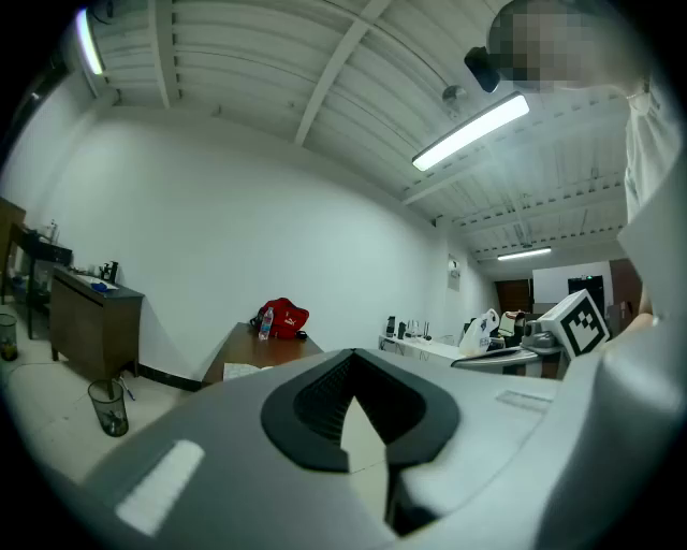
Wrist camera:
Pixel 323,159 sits 1.7m from the camera.
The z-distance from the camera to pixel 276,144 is 1.4m.
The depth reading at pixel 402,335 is 1.7m.
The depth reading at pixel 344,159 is 1.8m.
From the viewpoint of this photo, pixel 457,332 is 2.5m away.
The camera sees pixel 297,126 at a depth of 1.4m.
